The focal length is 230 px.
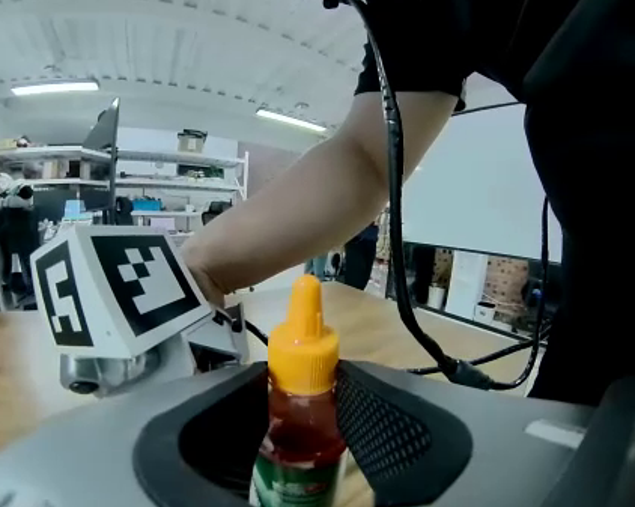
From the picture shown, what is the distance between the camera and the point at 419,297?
102.65 inches

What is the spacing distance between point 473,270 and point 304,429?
2.610 m

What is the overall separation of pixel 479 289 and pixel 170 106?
15.917ft

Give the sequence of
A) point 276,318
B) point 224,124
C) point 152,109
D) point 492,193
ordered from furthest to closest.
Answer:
point 224,124 > point 152,109 > point 492,193 > point 276,318

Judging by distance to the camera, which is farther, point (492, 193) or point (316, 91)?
point (316, 91)

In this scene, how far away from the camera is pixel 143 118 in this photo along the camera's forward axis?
8.845ft

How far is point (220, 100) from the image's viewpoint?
2972mm

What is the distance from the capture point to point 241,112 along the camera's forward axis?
128.14 inches

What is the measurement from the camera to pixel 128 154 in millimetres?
2338

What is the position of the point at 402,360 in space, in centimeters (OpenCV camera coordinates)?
(13.1, 16.3, 31.9)

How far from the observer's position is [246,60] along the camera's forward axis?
2.203 meters

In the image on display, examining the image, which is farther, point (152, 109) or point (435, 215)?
point (152, 109)

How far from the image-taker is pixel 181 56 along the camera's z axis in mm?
1916

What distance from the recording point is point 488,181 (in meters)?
1.219

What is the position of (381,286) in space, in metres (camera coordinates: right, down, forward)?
(0.857, 0.442, 2.983)

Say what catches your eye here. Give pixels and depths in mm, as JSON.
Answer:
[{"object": "bottle", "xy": [306, 408], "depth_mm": 89}]

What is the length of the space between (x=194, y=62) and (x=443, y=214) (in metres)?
3.205

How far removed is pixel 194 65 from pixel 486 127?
319.0 centimetres
